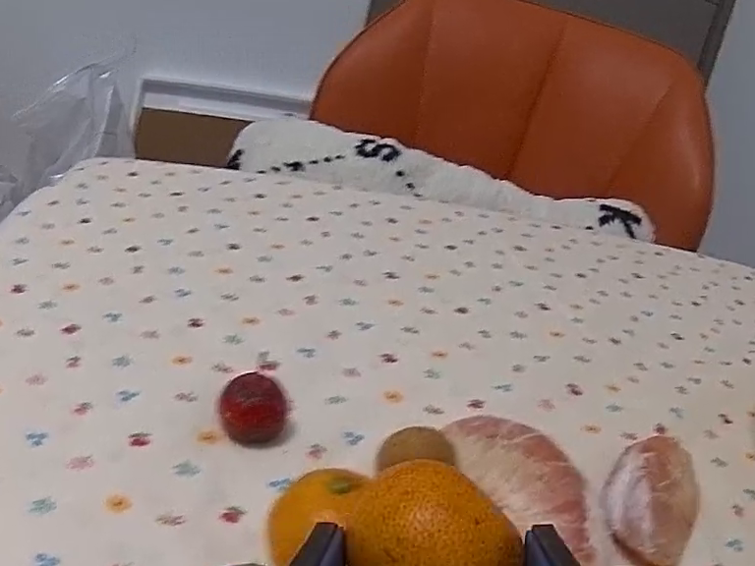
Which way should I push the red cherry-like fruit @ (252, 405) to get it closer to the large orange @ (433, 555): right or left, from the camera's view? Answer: right
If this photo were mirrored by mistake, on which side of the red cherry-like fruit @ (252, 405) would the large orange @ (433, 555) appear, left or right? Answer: left
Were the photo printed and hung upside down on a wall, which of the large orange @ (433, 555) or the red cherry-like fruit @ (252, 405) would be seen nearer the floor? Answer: the red cherry-like fruit
